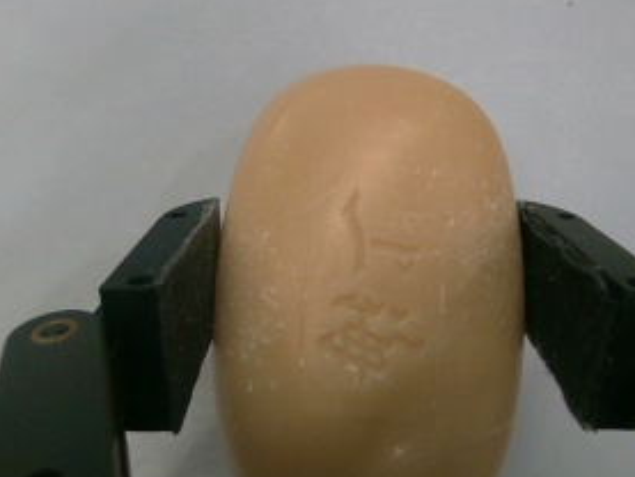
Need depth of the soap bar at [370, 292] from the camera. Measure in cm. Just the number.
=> 8.2
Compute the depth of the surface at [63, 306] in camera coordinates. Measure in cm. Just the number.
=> 12.6
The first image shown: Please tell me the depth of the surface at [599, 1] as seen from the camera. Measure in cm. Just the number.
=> 14.3
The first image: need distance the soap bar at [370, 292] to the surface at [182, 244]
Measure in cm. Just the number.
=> 3.2
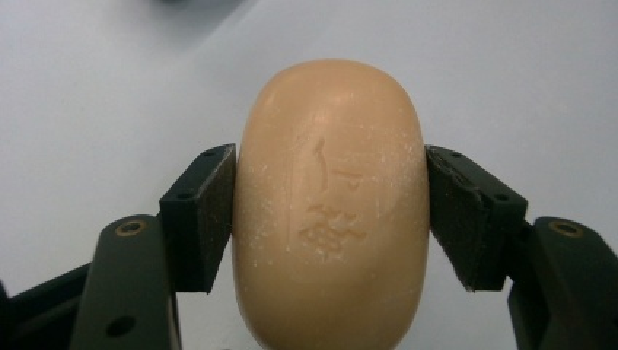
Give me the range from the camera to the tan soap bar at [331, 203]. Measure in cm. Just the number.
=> 8.3
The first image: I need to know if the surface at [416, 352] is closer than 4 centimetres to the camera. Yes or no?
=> no
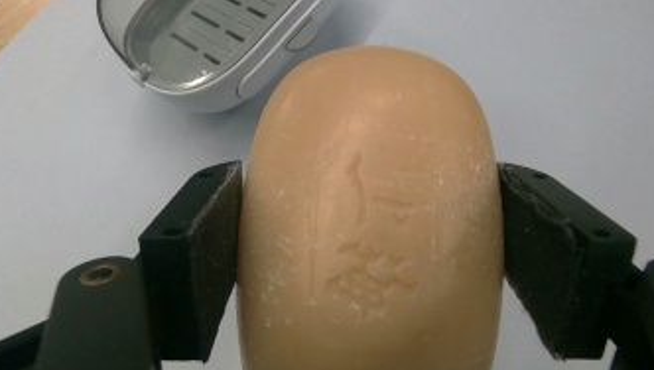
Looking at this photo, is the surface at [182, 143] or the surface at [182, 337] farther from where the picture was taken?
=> surface at [182, 143]
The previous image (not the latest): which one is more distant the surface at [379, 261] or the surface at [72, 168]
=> surface at [72, 168]
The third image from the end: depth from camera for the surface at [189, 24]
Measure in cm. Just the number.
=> 14.4
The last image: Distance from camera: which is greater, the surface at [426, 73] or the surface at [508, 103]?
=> surface at [508, 103]
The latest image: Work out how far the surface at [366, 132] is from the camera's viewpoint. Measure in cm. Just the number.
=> 8.9
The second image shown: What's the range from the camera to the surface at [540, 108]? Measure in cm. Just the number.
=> 20.1
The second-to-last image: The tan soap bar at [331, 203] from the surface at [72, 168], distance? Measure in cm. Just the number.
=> 20.5
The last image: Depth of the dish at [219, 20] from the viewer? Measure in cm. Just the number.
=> 22.5
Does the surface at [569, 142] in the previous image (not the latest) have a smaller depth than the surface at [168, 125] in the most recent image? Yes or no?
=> yes
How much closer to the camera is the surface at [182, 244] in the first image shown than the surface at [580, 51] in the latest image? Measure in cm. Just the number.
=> 14.6
